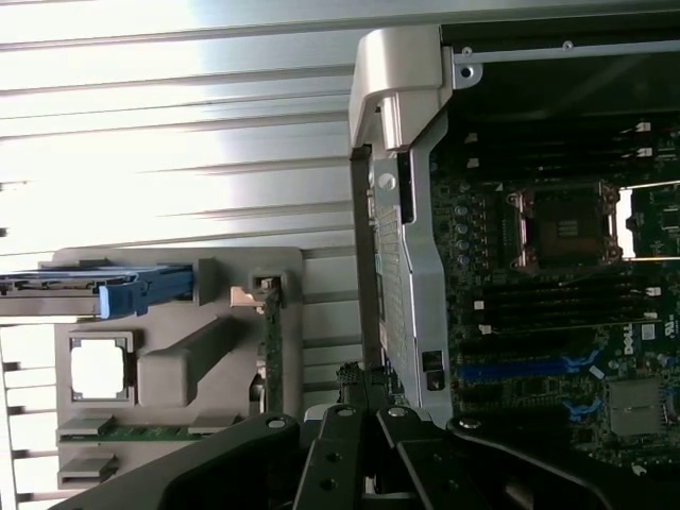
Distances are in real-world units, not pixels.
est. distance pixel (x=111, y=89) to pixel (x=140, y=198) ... 10cm
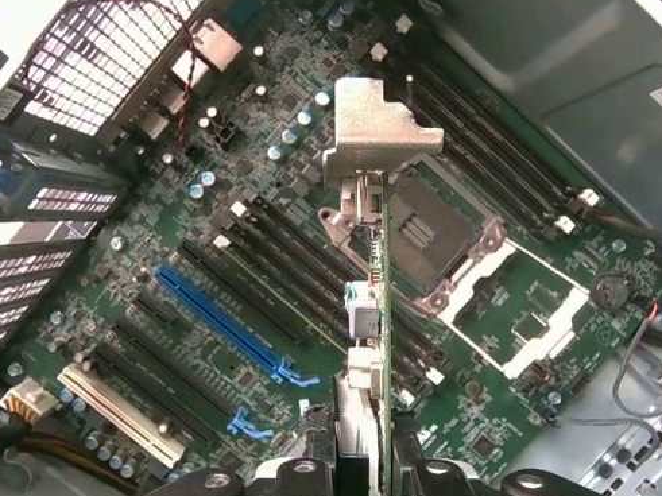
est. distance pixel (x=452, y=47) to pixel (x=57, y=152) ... 22cm
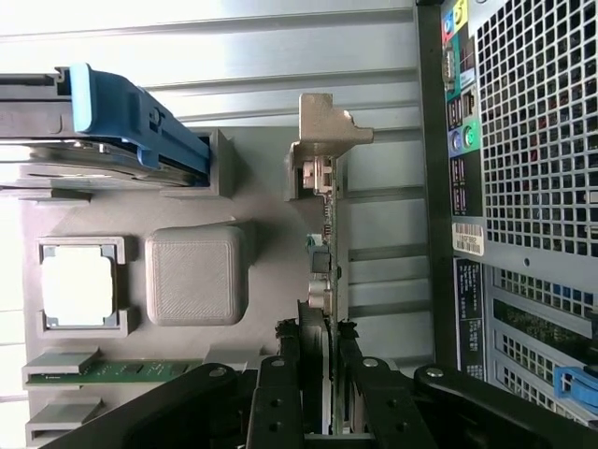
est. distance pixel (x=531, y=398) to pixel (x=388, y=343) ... 9cm
